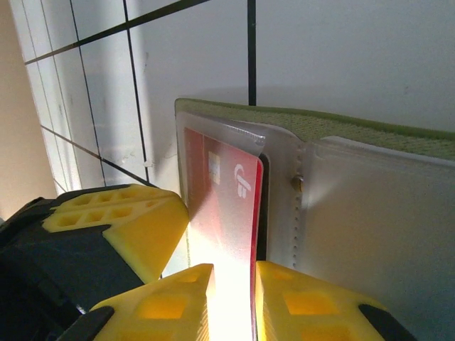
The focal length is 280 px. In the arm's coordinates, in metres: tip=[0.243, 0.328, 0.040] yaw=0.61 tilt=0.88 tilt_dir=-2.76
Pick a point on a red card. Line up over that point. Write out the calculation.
Red card: pixel (227, 214)
Where the gripper would land: (281, 250)
Gap right in the image ≈ -0.027 m
Gap up in the image ≈ 0.007 m
Image right, in the arm's axes = (cos(yaw), sin(yaw)) = (cos(0.61), sin(0.61)) = (0.820, 0.573)
Image up, in the arm's axes = (-sin(yaw), cos(yaw)) = (-0.573, 0.820)
Move = gap right × image right + gap up × image up = -0.027 × (0.820, 0.573) + 0.007 × (-0.573, 0.820) = (-0.026, -0.010) m
Goal = tip + move = (0.243, 0.328) + (-0.026, -0.010) = (0.217, 0.318) m
Length of the move = √((-0.026)² + (-0.010)²) = 0.028 m
Lined up before moving (within 0.02 m)? 0.028 ≥ 0.02, so no
